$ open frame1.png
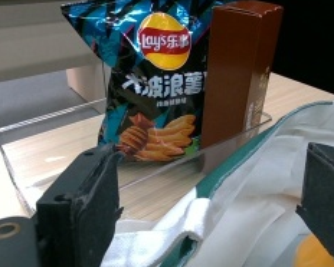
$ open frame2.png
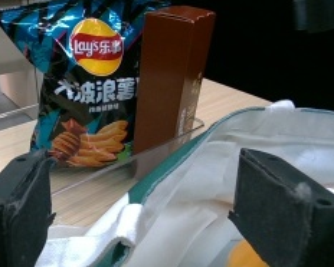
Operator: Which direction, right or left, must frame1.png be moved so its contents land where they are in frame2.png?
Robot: left
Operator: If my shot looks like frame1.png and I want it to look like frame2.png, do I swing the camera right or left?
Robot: right
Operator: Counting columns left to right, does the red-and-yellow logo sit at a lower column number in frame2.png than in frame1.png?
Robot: yes
